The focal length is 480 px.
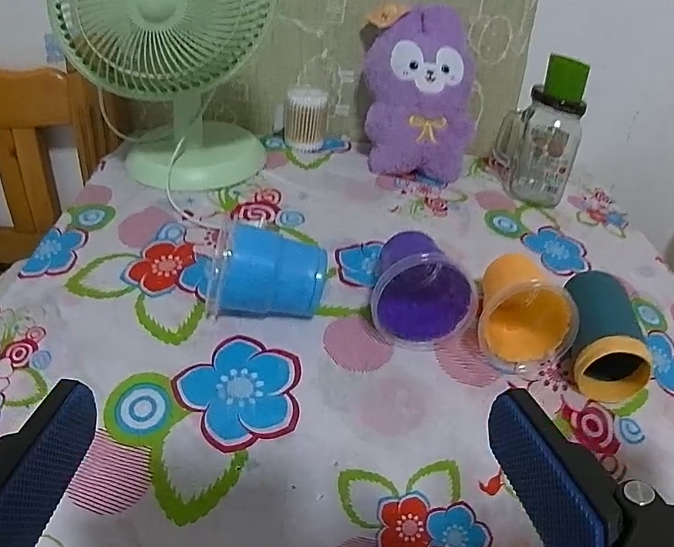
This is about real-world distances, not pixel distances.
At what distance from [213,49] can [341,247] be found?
0.718 feet

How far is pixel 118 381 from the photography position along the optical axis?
293mm

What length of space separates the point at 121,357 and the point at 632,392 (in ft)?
1.28

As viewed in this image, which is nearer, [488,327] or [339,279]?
[488,327]

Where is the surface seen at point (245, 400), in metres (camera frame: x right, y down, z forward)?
(-0.058, 0.083, 0.299)

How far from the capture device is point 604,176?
0.70m

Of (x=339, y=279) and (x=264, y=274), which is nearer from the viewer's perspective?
(x=264, y=274)

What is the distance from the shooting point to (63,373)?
287 millimetres

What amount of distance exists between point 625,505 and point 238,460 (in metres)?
0.24

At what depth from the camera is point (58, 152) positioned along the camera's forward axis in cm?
61.7

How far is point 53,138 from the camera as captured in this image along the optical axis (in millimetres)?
602

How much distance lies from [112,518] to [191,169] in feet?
1.25

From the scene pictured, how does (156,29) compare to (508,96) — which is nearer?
(156,29)

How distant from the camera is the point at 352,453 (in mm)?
278

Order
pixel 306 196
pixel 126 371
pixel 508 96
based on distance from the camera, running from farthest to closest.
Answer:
pixel 508 96
pixel 306 196
pixel 126 371

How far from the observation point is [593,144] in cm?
66.6

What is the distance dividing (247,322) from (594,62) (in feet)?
2.02

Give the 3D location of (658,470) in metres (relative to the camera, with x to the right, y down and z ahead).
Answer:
(0.242, 0.148, 0.271)

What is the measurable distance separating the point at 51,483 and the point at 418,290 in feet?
1.11

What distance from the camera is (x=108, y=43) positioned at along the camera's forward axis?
13.81 inches

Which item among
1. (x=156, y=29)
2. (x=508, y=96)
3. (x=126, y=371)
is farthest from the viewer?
(x=508, y=96)

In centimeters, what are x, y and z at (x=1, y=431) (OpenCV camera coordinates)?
(-21.5, 10.7, 24.0)

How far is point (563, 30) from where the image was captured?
21.84 inches
